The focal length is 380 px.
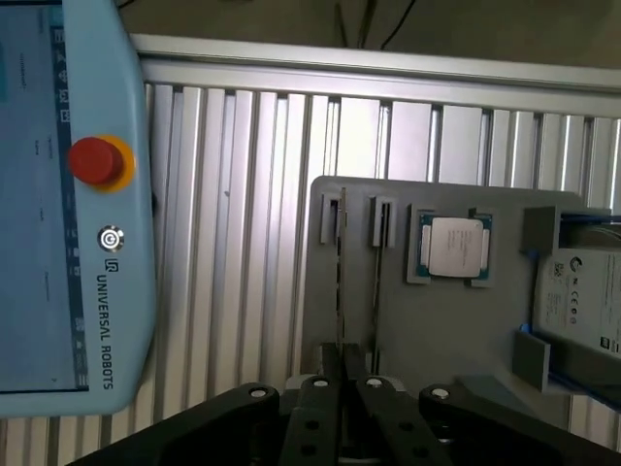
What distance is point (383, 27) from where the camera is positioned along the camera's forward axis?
1144 millimetres

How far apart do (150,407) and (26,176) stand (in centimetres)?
19.0

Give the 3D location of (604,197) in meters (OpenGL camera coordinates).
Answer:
(0.232, 0.031, -0.297)

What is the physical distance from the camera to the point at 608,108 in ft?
0.972

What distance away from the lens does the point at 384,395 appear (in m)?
0.101

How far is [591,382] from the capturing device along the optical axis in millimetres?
224

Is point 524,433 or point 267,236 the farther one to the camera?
point 267,236

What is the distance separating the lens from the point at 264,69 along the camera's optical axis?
29.6cm

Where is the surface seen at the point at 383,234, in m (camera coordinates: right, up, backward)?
(0.051, 0.002, -0.265)

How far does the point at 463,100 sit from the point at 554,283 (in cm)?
15.0

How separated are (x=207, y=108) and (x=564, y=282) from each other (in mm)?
283

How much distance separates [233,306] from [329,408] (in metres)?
0.211

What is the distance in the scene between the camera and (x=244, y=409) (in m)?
0.093

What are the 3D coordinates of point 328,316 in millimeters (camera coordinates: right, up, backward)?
(14, -60, -286)

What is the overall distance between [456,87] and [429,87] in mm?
22

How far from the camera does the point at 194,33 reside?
1157mm

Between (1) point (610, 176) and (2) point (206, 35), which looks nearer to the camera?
(1) point (610, 176)

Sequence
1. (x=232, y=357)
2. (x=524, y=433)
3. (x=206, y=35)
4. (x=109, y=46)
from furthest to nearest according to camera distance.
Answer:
(x=206, y=35), (x=232, y=357), (x=109, y=46), (x=524, y=433)

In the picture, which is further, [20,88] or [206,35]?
[206,35]

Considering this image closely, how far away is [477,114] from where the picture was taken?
0.294m

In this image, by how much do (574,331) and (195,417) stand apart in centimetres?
24.7

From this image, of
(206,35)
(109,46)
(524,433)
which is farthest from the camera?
(206,35)

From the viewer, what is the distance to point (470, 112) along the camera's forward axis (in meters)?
0.294
